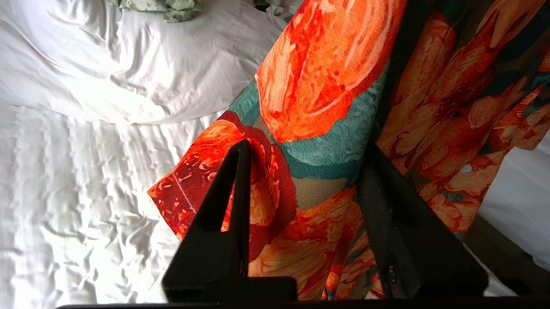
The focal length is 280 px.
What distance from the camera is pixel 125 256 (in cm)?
60.0

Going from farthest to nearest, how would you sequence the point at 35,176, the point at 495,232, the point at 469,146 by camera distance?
the point at 495,232, the point at 35,176, the point at 469,146

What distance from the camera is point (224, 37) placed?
35.62 inches

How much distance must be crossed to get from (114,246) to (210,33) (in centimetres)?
66.8

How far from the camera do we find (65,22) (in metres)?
0.724

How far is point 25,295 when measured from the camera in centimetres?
53.0

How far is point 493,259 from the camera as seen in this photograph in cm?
131.5

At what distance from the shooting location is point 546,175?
951 millimetres

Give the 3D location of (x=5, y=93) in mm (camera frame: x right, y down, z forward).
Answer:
(-809, -198, 828)

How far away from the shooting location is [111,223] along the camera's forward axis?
2.131 ft

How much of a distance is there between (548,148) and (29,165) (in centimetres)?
167.7

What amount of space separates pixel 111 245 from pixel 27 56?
2.069ft

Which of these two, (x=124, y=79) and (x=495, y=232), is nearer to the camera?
(x=124, y=79)

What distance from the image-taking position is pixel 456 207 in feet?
1.092

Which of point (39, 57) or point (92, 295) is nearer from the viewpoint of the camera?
point (92, 295)

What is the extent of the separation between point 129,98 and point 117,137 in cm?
12.5

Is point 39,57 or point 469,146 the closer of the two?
point 469,146

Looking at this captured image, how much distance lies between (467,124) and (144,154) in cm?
79.6

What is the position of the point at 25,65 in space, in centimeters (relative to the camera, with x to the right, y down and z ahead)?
(-72.4, -27.2, 79.9)

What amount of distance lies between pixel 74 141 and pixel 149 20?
1.353 feet

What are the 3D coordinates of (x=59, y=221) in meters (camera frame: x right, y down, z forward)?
(-0.500, 0.145, 0.637)

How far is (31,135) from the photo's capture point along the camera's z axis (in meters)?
0.797

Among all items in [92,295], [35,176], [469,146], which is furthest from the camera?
[35,176]
